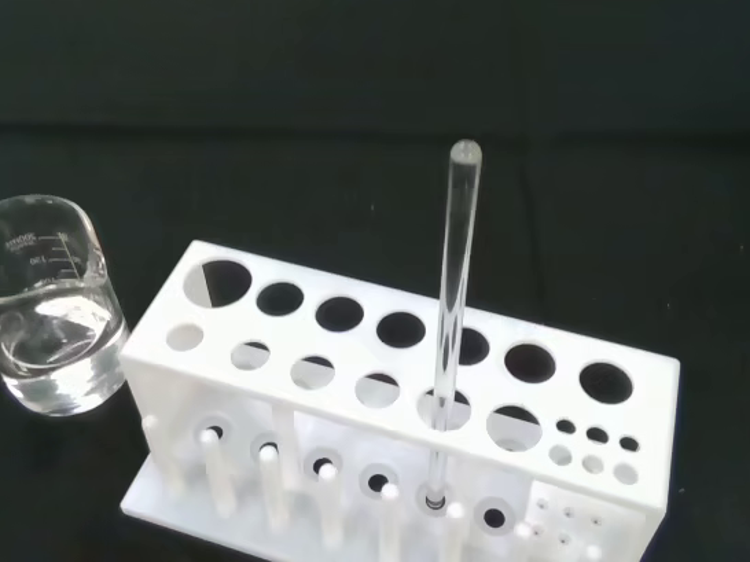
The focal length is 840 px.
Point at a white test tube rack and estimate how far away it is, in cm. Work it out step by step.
Position in the image: (561, 444)
Edge pixels: (125, 373), (665, 506)
Size in pixels = √((665 - 125)² + (506 - 373)²) = 556 px
Physical size ≈ 22.5 cm
Distance from the camera = focal length · physical size / size in pixels = 840 · 22.5 / 556 = 34.0 cm
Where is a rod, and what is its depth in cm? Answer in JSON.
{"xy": [466, 157], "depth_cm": 20.4}
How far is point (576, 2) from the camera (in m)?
0.706
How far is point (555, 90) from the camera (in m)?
0.623
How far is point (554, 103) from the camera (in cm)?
61.2
